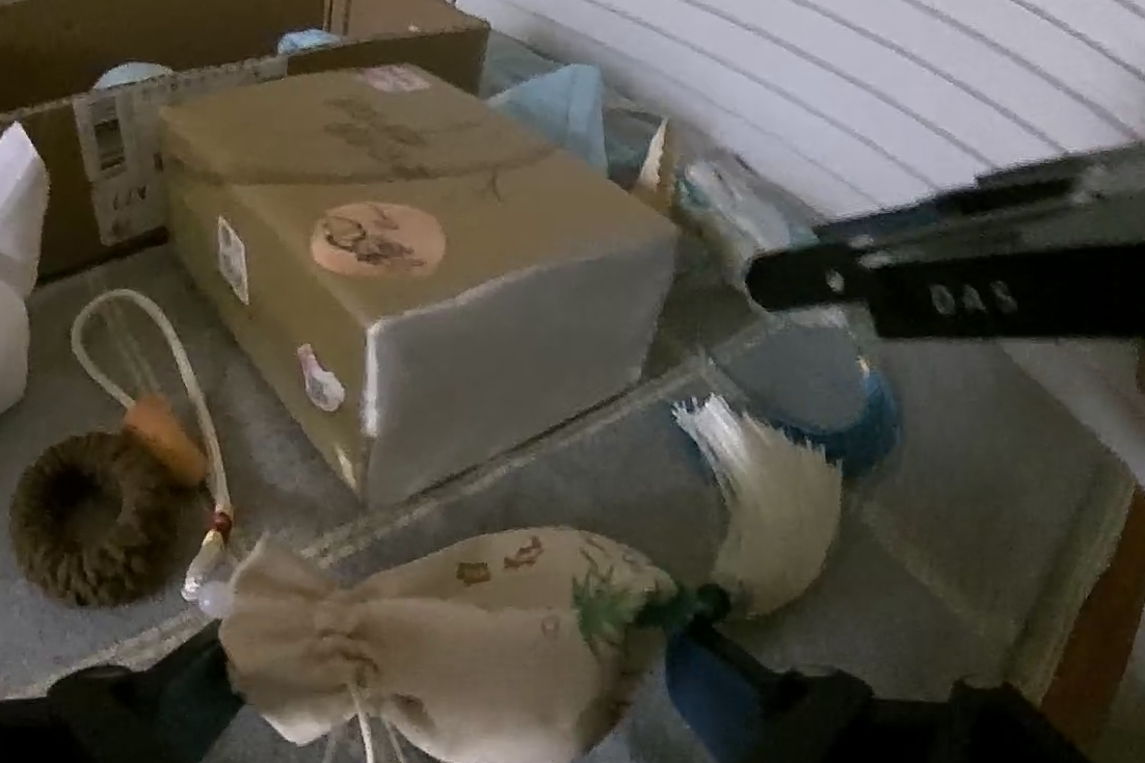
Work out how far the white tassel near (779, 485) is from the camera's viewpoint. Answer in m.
0.198
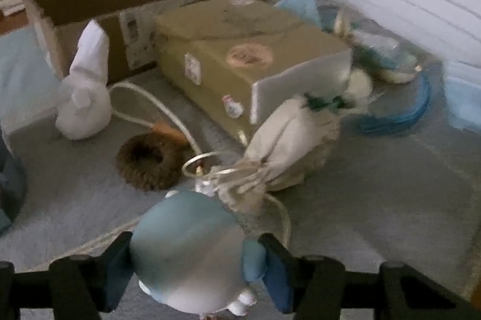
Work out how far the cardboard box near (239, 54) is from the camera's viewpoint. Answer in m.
0.227
